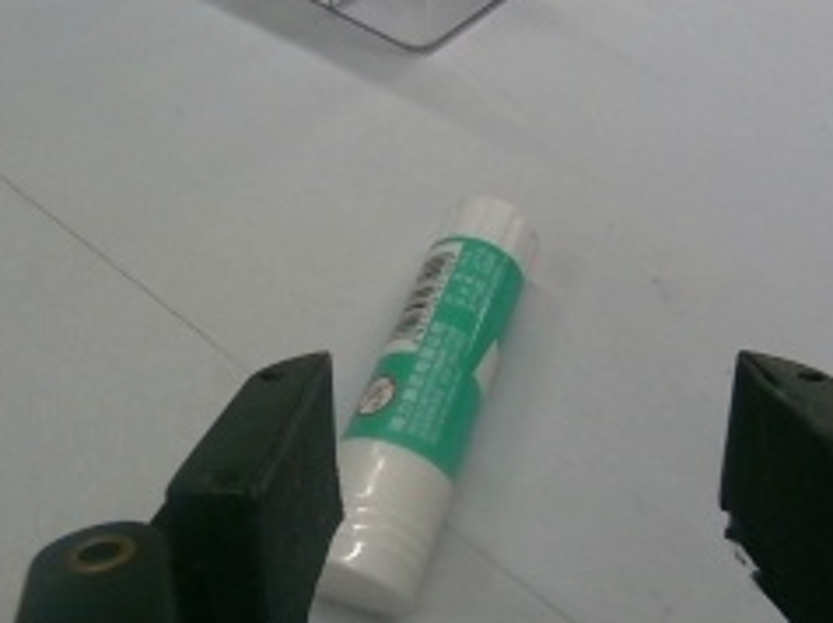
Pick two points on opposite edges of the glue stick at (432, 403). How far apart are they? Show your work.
Real size ≈ 2.3 cm
Edge pixels: (368, 382), (474, 418)
Apparent size = √((474 − 368)² + (418 − 382)²) = 112 px
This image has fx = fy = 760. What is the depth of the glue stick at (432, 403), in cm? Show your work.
Depth = focal length × real size ÷ apparent size = 760 × 2.3 ÷ 112 = 15.6 cm
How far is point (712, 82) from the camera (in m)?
0.25
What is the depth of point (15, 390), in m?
0.19
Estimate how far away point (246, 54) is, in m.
0.26
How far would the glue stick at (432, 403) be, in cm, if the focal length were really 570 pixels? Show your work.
Depth = focal length × real size ÷ apparent size = 570 × 2.3 ÷ 112 = 11.7 cm
